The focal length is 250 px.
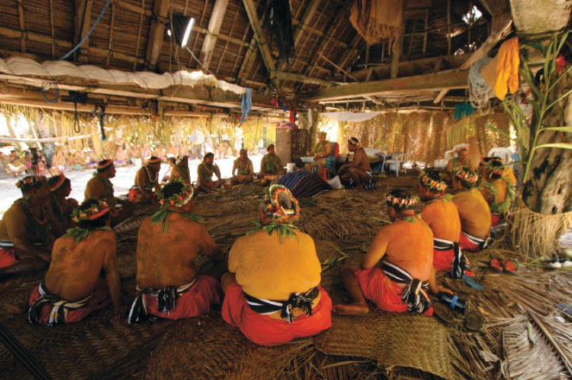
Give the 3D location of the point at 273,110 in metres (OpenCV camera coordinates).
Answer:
(-0.49, -2.97, 9.21)

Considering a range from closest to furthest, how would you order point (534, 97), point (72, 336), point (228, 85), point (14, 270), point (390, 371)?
point (390, 371), point (72, 336), point (14, 270), point (534, 97), point (228, 85)

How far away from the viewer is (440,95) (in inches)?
267

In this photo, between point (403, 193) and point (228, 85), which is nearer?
point (403, 193)

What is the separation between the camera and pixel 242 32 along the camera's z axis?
6.30 metres

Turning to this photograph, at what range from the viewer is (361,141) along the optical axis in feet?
39.9

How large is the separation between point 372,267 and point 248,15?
6.22m

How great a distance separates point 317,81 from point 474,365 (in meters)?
7.93

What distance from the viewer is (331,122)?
12.4 m

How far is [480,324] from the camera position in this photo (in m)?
2.05

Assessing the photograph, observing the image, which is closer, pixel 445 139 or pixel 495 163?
pixel 495 163

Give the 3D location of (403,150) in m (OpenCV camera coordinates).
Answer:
(5.48, -1.83, 11.45)

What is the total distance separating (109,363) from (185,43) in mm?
5544

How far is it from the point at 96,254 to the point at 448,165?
24.8 ft

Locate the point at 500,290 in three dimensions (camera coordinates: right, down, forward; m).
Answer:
(2.23, 1.04, 2.54)

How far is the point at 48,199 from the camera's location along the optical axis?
3.21 metres

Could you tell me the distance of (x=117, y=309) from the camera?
7.22 ft

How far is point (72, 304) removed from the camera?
2.07m

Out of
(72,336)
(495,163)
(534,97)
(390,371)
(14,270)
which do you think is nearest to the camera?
(390,371)

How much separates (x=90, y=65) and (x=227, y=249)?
4.31 m

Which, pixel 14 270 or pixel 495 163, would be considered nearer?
pixel 14 270

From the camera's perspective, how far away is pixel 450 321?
208cm

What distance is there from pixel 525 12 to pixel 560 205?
2363 millimetres
